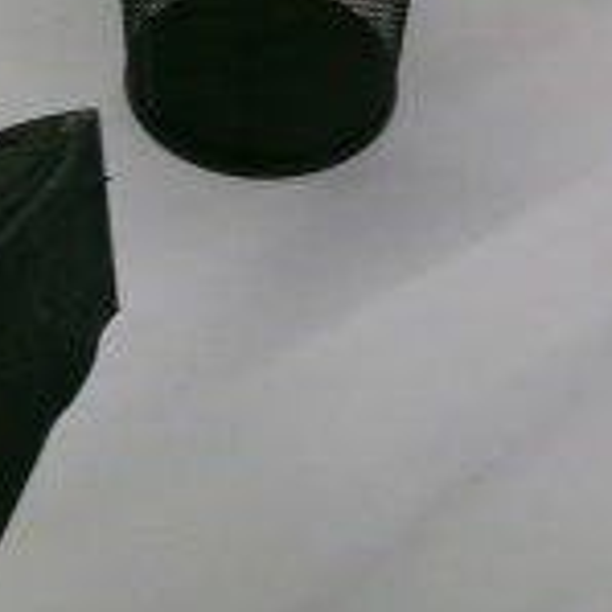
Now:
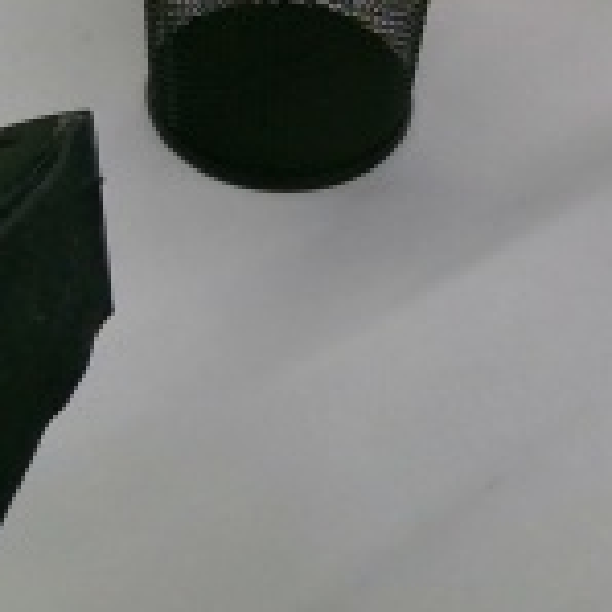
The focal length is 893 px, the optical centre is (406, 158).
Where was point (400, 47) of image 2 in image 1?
[385, 30]
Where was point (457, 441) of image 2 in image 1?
[442, 434]
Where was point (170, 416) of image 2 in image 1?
[147, 409]
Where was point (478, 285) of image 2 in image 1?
[464, 274]
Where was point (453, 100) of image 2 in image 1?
[441, 85]
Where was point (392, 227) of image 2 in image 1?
[377, 215]
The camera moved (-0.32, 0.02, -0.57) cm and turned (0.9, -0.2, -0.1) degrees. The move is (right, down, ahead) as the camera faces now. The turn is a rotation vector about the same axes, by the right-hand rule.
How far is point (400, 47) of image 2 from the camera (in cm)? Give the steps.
Match in image 1: (385, 30)
Lens distortion: small
Corrected for the turn = (385, 30) rotated by (-0.9, 0.2, 0.1) degrees = (388, 44)
Shift in x = 388 − 400 = -12 px
Pixels from centre = 388 − 406 = -18 px
Depth = (focal length × move right − pixels from centre × move ahead) / shift = (893 × (-0.32) − (-18) × (-0.57)) / (-12) = (-285.76 − 10.26) / (-12) = -296.02 / (-12) = 24.7 cm
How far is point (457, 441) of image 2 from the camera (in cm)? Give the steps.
Match in image 1: (442, 434)
Lens distortion: small
Corrected for the turn = (442, 434) rotated by (-0.9, 0.2, 0.1) degrees = (445, 450)
Shift in x = 445 − 457 = -12 px
Pixels from centre = 445 − 406 = 39 px
Depth = (focal length × move right − pixels from centre × move ahead) / shift = (893 × (-0.32) − 39 × (-0.57)) / (-12) = (-285.76 − (-22.23)) / (-12) = -263.53 / (-12) = 22.0 cm
